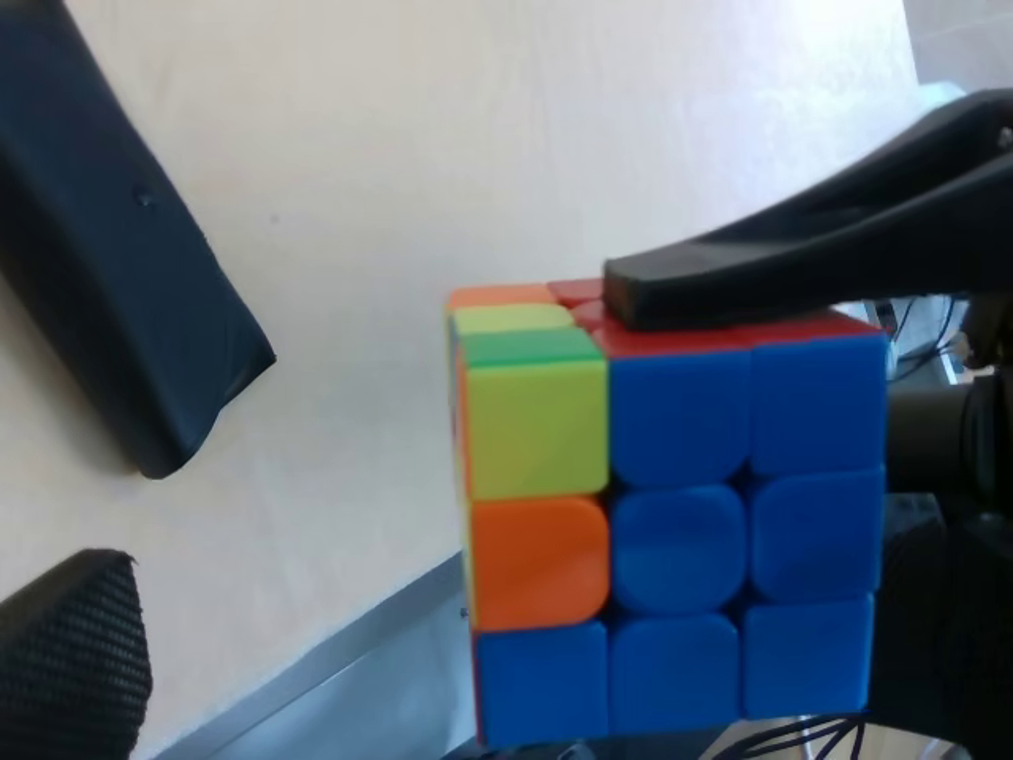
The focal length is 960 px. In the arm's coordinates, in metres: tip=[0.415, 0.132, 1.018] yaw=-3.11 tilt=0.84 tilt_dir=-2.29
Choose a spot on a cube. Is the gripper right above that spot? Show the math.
Cube: at (697, 539)
Where the gripper would land: (489, 603)
Gap right in the image ≈ 0.022 m
Gap up in the image ≈ 0.007 m
Image right, in the arm's axes = (cos(yaw), sin(yaw)) = (cos(-3.11), sin(-3.11)) = (-1.000, -0.032)
Image up, in the arm's axes = (-sin(yaw), cos(yaw)) = (0.032, -1.000)
Move = gap right × image right + gap up × image up = 0.022 × (-1.000, -0.032) + 0.007 × (0.032, -1.000) = (-0.022, -0.008) m
Goal = tip + move = (0.415, 0.132) + (-0.022, -0.008) = (0.393, 0.124) m
Length of the move = √((-0.022)² + (-0.008)²) = 0.023 m
Lined up (within 0.02 m)? 0.023 ≥ 0.02, so no
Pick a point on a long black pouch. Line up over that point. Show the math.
Long black pouch: at (127, 269)
Where the gripper would land: (489, 603)
Gap right in the image ≈ 0.015 m, after correcting for the viewing angle (in raw pixels, the point is left of the landing spot)
Gap up in the image ≈ 0.105 m
Image right, in the arm's axes = (cos(yaw), sin(yaw)) = (cos(-3.11), sin(-3.11)) = (-1.000, -0.032)
Image up, in the arm's axes = (-sin(yaw), cos(yaw)) = (0.032, -1.000)
Move = gap right × image right + gap up × image up = 0.015 × (-1.000, -0.032) + 0.105 × (0.032, -1.000) = (-0.012, -0.105) m
Goal = tip + move = (0.415, 0.132) + (-0.012, -0.105) = (0.403, 0.027) m
Length of the move = √((-0.012)² + (-0.105)²) = 0.106 m
Lined up before the move (within 0.02 m)? 0.106 ≥ 0.02, so no
